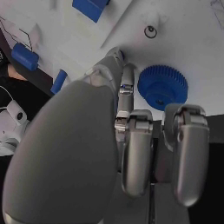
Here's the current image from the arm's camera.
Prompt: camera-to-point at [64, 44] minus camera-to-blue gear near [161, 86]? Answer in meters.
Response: 0.025 metres

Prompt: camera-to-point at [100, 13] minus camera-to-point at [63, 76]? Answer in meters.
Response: -0.122 metres

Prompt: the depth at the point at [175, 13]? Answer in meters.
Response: 0.069 metres

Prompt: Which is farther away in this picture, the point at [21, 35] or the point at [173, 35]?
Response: the point at [21, 35]

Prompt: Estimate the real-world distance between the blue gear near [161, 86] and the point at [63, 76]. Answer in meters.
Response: 0.155 metres

